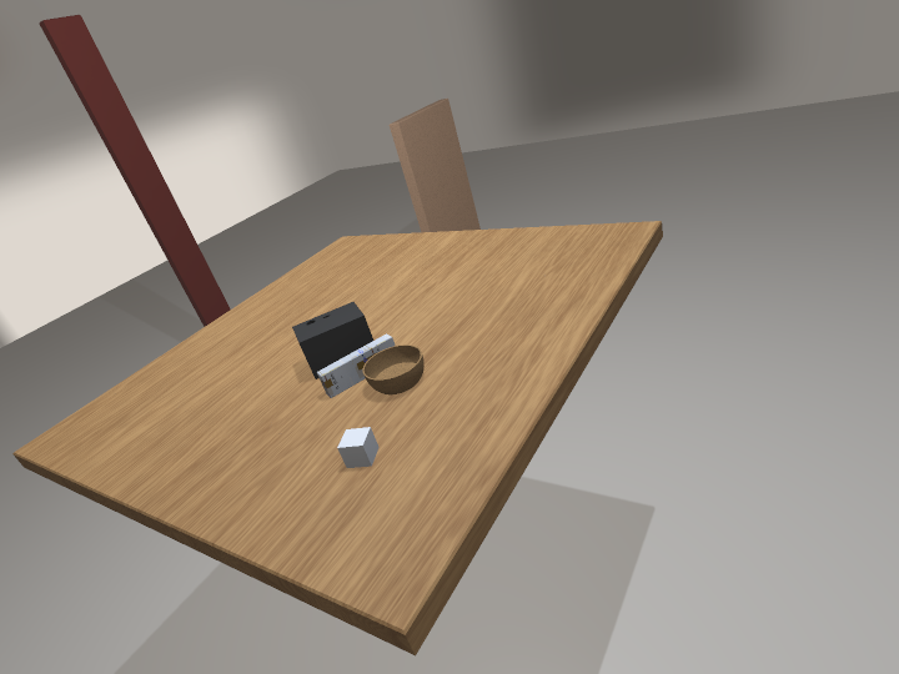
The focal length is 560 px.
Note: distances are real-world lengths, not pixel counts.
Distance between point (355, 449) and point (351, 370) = 16.4 cm
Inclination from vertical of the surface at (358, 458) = 0°
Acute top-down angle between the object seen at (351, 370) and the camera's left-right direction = 35°
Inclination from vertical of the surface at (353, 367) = 1°
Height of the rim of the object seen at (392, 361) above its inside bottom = 2.2 cm
